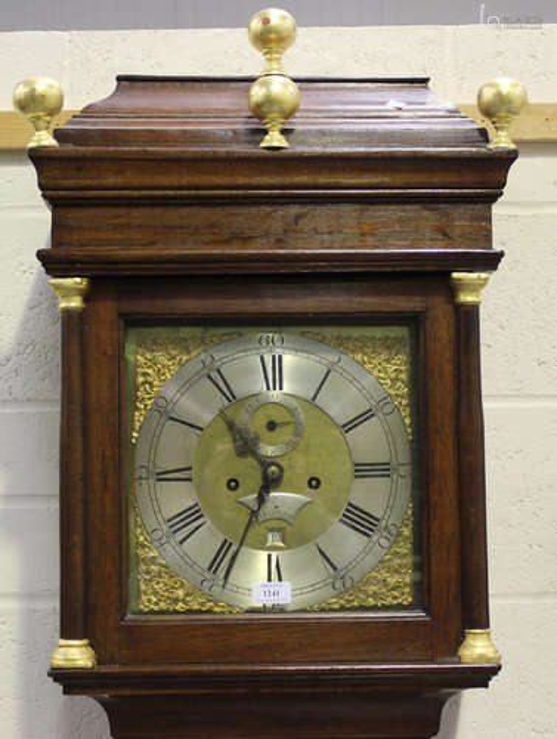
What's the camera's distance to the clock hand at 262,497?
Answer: 158.0cm
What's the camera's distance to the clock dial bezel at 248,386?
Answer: 159.0cm
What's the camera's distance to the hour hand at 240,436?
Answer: 158.5cm
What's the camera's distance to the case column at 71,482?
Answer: 156.0cm
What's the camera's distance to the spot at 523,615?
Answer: 179.8cm
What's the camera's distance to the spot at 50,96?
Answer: 156.0cm
